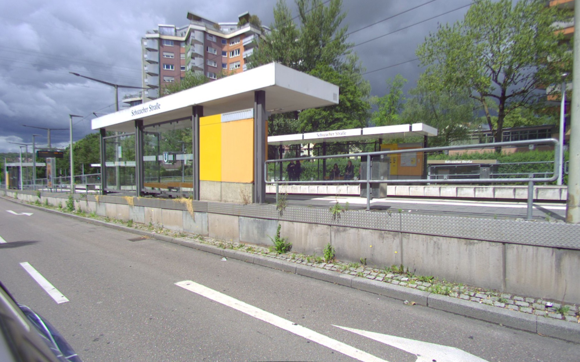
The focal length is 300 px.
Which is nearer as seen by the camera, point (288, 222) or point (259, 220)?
point (288, 222)

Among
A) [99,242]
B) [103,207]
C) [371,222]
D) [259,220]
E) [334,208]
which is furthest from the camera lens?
[103,207]

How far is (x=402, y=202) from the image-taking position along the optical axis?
18.7 feet

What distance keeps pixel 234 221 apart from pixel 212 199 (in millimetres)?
1019

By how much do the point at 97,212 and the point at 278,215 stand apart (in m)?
10.6

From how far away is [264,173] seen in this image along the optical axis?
6.30 metres

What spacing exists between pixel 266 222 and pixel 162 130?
8901mm

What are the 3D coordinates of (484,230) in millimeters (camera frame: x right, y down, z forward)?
(2360, 582, 3564)

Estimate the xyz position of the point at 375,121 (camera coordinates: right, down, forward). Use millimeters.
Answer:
(18369, -11763, 61741)

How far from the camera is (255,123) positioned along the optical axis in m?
6.32

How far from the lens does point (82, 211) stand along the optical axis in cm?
1435

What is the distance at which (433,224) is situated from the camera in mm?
3984

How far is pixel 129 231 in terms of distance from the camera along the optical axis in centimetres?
917

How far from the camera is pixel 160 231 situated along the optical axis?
27.8ft

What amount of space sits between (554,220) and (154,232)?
838 cm

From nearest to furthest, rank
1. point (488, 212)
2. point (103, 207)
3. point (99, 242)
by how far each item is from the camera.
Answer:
point (488, 212) → point (99, 242) → point (103, 207)

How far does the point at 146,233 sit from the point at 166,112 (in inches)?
135

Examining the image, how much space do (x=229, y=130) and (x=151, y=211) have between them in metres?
4.25

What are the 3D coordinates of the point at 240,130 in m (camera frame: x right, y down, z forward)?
(-0.97, -1.06, 6.59)

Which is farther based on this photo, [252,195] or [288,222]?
[252,195]

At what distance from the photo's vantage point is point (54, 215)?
1507cm

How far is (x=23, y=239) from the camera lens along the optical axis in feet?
27.5

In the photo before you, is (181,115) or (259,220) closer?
(259,220)
